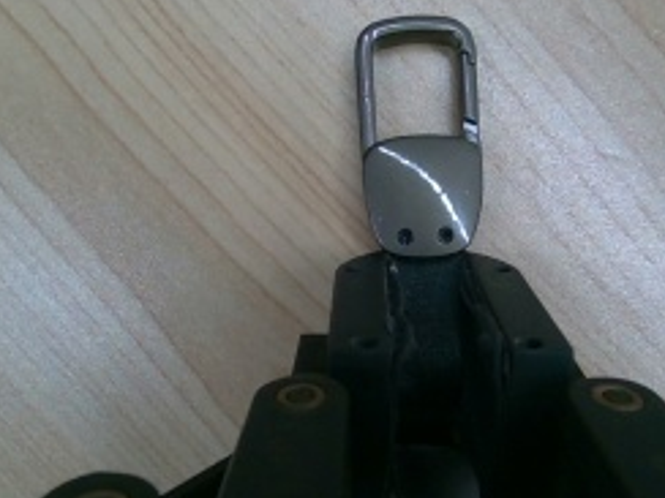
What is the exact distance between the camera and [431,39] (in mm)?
107

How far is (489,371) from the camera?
76 mm

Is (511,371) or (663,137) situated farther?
(663,137)

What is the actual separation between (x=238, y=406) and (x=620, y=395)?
0.228 ft

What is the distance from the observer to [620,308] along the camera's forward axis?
4.22 inches

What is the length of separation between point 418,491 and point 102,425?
65 mm

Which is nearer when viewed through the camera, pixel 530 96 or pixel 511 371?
pixel 511 371

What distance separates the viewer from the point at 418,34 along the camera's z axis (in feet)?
0.35

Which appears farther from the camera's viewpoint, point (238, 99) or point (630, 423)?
point (238, 99)

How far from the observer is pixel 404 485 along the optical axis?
82 mm

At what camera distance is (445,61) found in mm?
109

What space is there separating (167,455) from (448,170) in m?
0.08

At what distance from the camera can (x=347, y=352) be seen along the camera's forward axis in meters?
0.07

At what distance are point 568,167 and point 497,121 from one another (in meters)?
0.02

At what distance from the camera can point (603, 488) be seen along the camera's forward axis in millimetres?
59

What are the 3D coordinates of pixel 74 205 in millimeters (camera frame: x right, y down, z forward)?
(-48, -8, 115)

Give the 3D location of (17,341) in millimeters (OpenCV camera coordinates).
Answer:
(-60, 18, 116)

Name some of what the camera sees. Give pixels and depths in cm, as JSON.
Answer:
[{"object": "grey metal key clip", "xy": [421, 148], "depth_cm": 8.6}]
